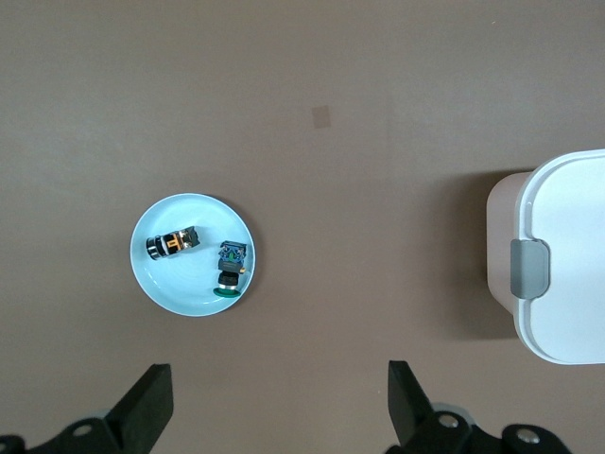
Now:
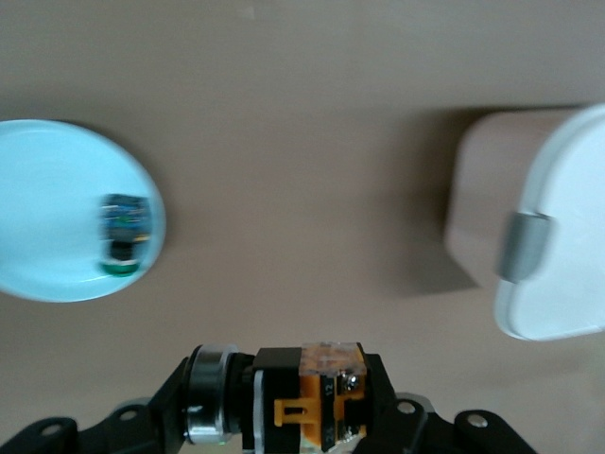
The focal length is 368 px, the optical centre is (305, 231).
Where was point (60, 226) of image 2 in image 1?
[193, 263]
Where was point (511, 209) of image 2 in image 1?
[513, 238]
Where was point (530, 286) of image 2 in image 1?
[543, 302]
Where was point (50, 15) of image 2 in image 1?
[204, 136]
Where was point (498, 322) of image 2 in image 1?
[524, 340]
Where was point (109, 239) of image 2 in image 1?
[220, 270]
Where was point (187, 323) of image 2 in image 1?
[270, 346]
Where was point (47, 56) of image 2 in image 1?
[200, 158]
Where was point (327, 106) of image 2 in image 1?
[373, 177]
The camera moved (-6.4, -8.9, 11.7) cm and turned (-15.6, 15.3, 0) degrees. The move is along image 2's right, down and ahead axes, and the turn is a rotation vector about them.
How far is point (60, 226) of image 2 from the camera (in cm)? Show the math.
Match in image 1: (193, 263)
Lens distortion: small
Without the rotation = (193, 263) rotated by (15.6, -15.3, 0) degrees = (70, 159)
Parallax in y = 159 - 226 = -67 px
Pixels from centre = 159 - 231 = -72 px
Depth = (focal length * move down - pixels from centre * move ahead) / parallax = (368 * (-8.9) - (-72) * 11.7) / (-67) = (-3275.2 - (-842.4)) / (-67) = -2432.8 / (-67) = 36.3 cm
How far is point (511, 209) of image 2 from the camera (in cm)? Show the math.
Match in image 1: (513, 238)
Lens distortion: small
Without the rotation = (513, 238) rotated by (15.6, -15.3, 0) degrees = (402, 140)
Parallax in x = 402 - 511 = -109 px
Pixels from centre = 402 - 305 = 97 px
Depth = (focal length * move right - pixels from centre * move ahead) / parallax = (368 * (-6.4) - 97 * 11.7) / (-109) = (-2355.2 - 1134.9) / (-109) = -3490.1 / (-109) = 32.0 cm
